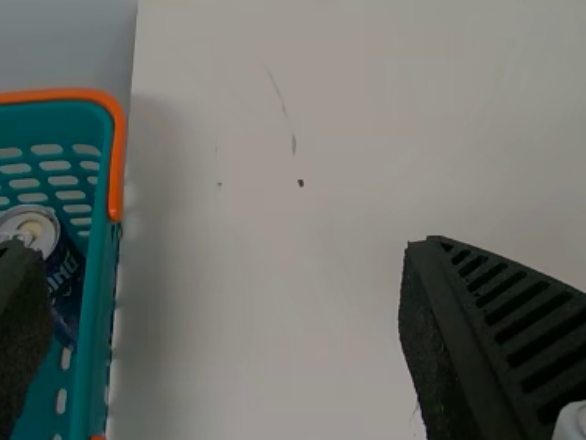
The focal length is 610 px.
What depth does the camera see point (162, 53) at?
That's 503 mm.
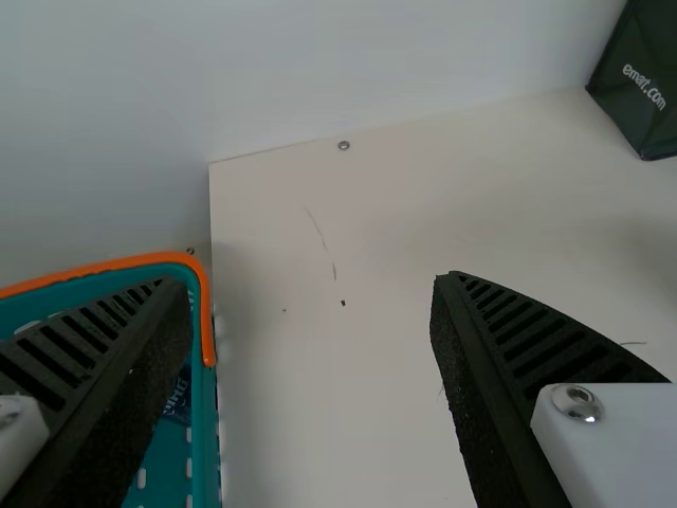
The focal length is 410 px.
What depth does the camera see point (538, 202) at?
That's 438 mm.
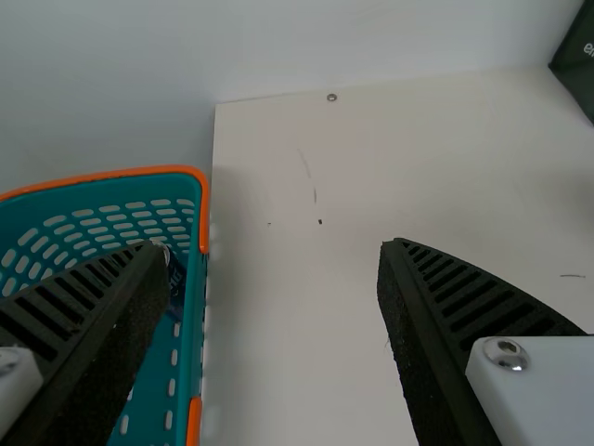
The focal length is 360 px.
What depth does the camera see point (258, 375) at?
That's 332 mm.
